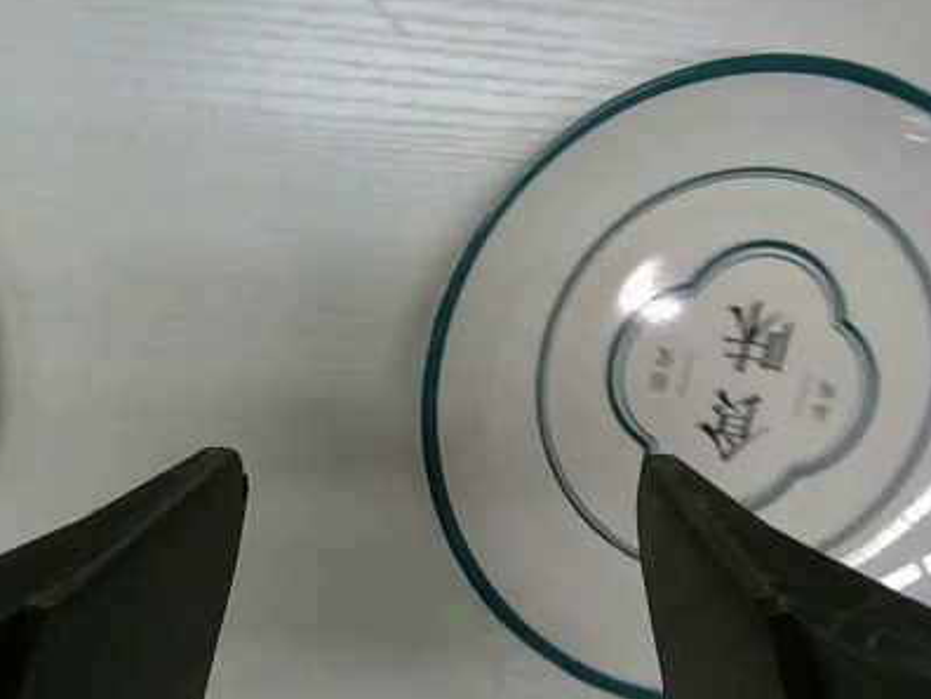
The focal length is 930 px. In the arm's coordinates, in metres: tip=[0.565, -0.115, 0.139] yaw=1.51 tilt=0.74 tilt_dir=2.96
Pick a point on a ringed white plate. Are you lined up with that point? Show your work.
Ringed white plate: at (758, 373)
Where the gripper would land if lowered vertically: (409, 365)
Gap right in the image ≈ 0.102 m
Gap up in the image ≈ -0.004 m
Image right, in the arm's axes = (cos(yaw), sin(yaw)) = (cos(1.51), sin(1.51)) = (0.061, 0.998)
Image up, in the arm's axes = (-sin(yaw), cos(yaw)) = (-0.998, 0.061)
Move = gap right × image right + gap up × image up = 0.102 × (0.061, 0.998) + (-0.004) × (-0.998, 0.061) = (0.010, 0.102) m
Goal = tip + move = (0.565, -0.115) + (0.010, 0.102) = (0.575, -0.013) m
Distance to move = √(0.010² + 0.102²) = 0.102 m
Lined up (within 0.02 m)? 0.102 ≥ 0.02, so no
